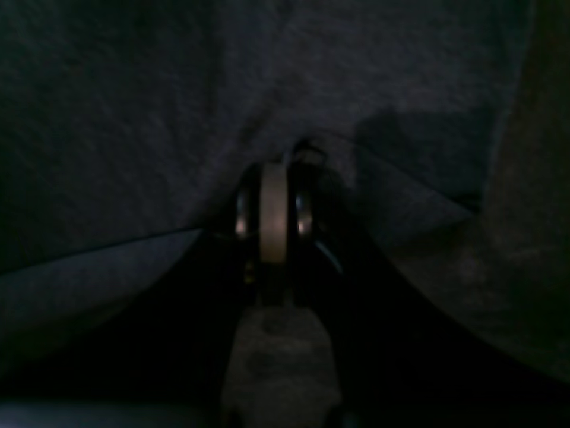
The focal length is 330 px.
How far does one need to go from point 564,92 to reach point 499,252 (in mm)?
58

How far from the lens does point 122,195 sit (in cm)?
14.1

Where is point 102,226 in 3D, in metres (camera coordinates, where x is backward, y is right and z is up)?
(-0.147, -0.083, -0.006)

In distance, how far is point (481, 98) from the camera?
108mm

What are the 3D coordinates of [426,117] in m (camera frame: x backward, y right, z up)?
(-0.112, 0.049, 0.033)

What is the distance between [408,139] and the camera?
0.115 m

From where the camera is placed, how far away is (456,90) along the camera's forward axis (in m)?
0.108

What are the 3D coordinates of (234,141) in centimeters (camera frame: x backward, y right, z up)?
(-12.6, -1.9, 2.8)

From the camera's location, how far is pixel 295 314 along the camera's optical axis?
14.3 centimetres

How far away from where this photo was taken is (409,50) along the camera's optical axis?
4.18 inches

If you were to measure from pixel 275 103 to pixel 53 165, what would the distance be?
103 mm

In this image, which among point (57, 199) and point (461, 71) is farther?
point (57, 199)

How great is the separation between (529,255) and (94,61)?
181 millimetres

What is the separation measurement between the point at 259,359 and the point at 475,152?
127 mm

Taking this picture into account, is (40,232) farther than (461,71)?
Yes

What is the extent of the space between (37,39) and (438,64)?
0.149m

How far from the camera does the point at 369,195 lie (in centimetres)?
12.4

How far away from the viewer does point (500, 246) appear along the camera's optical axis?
12.3 cm

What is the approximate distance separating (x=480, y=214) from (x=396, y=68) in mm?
61

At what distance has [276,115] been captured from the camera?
0.393 feet
